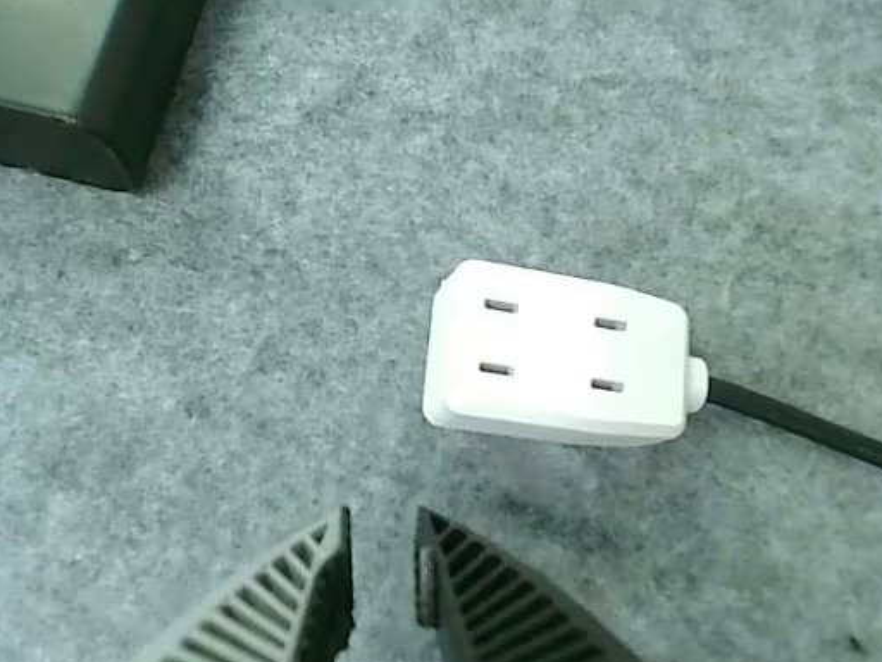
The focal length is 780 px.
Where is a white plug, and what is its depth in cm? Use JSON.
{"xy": [552, 357], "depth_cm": 14.4}
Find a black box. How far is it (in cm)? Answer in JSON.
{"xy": [40, 76], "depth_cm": 14.9}
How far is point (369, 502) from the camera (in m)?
0.158
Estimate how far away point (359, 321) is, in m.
0.167
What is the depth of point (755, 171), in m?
0.181
